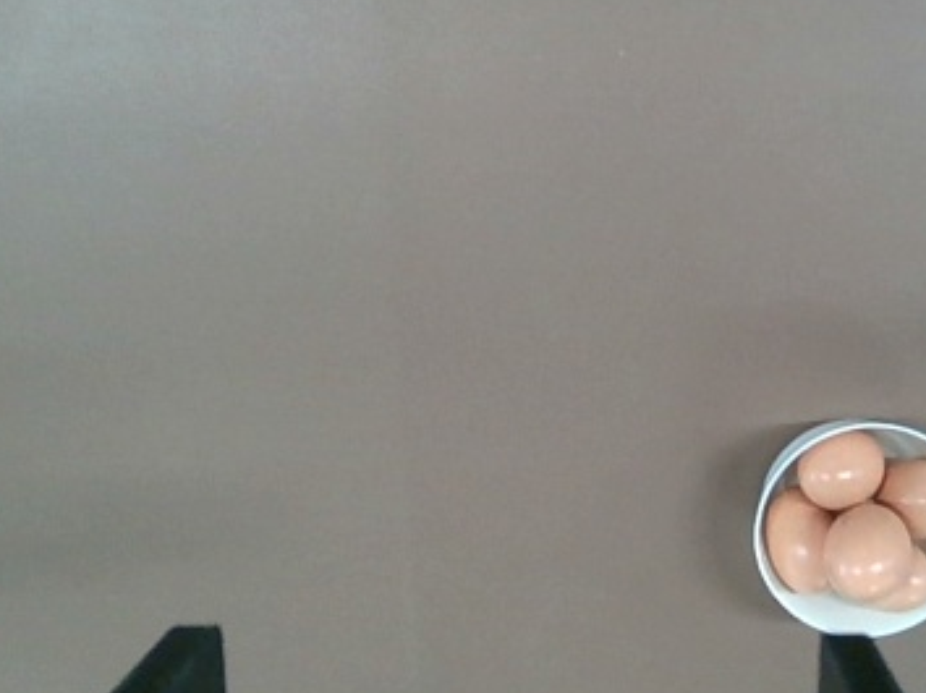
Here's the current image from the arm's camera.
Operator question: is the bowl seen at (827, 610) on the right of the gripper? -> yes
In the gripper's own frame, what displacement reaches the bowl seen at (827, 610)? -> 13.6 cm to the right, 15.4 cm down, 35.4 cm forward
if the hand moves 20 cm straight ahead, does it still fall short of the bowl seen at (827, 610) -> yes
